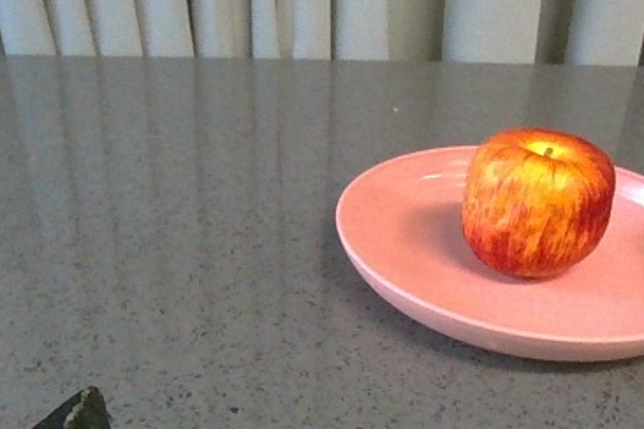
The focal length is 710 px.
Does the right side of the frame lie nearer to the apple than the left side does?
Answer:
Yes.
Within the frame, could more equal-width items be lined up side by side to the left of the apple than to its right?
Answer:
Yes.
